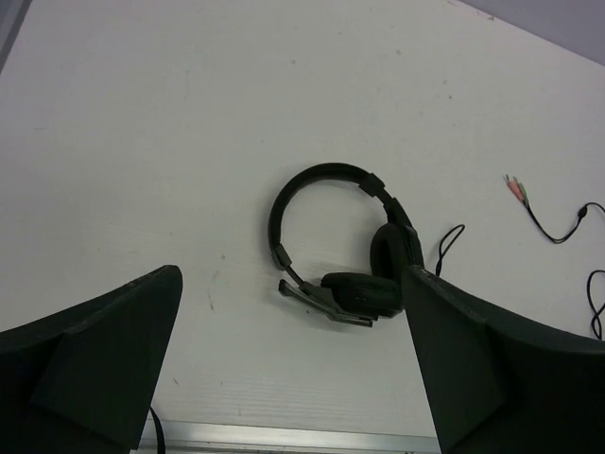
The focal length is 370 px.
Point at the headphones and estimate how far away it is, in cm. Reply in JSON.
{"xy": [354, 298], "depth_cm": 37.4}
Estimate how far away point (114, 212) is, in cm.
38.0
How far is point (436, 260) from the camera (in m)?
0.482
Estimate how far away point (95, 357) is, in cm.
9.0
